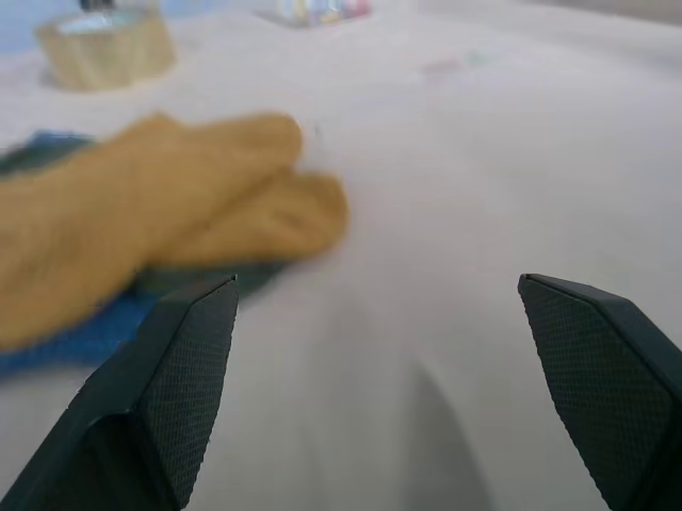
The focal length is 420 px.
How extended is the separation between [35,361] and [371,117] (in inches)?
8.71

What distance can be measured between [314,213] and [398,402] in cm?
9.3

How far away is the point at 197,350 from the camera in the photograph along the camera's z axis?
7.6cm

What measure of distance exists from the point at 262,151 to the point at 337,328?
4.19 inches

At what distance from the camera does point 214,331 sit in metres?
0.09

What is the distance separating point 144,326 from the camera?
0.07 metres

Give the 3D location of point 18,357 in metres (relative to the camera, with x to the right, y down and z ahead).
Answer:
(-0.106, 0.033, 0.135)

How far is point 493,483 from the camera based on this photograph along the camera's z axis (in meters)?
0.10

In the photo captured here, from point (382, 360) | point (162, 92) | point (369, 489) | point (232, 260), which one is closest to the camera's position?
point (369, 489)

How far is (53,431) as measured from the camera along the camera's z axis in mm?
56

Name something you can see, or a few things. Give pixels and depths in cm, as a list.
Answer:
- mustard sock (160, 213): 16.5 cm

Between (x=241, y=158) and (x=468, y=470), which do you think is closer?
(x=468, y=470)

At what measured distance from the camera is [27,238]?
142mm

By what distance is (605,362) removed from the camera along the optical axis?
2.76 inches

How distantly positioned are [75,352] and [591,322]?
0.15 m

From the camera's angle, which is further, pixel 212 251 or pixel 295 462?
pixel 212 251

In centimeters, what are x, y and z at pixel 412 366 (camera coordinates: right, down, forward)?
(2.2, 3.5, 13.2)

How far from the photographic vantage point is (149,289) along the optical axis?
0.507 ft
